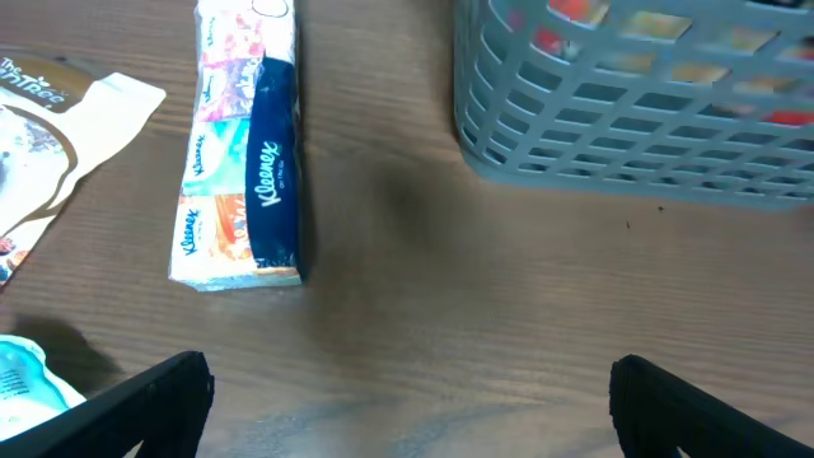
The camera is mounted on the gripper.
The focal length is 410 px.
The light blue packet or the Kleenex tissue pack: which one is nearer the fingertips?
Kleenex tissue pack
